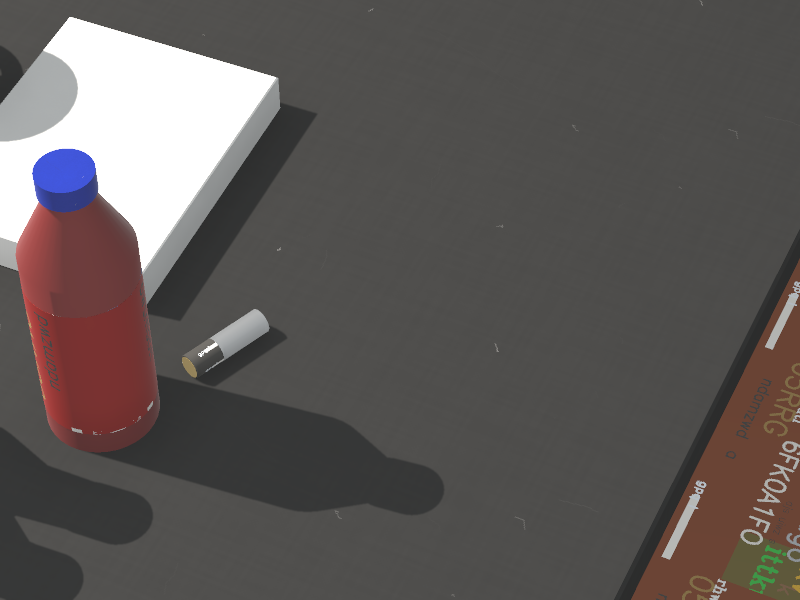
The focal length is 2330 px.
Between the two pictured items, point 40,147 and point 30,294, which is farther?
point 40,147

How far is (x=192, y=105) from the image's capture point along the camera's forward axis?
4.443 ft

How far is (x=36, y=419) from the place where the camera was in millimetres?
1232

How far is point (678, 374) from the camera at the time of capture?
4.095 feet

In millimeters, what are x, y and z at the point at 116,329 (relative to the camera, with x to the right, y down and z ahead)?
(-140, 15, 1153)

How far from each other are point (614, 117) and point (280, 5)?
0.743 ft

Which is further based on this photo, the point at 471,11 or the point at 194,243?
the point at 471,11

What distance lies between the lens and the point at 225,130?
134.0 centimetres

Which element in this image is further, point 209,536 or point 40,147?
point 40,147

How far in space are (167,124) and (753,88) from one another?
1.151ft

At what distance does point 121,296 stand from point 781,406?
1.173m

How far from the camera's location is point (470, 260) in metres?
1.305

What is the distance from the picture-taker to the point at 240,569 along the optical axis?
1.166 metres

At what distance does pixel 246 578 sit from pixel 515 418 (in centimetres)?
17.1

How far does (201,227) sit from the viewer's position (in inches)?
52.15

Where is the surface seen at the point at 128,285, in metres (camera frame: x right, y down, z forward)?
(-0.133, -0.007, 1.142)

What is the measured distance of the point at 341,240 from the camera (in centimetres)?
131.7
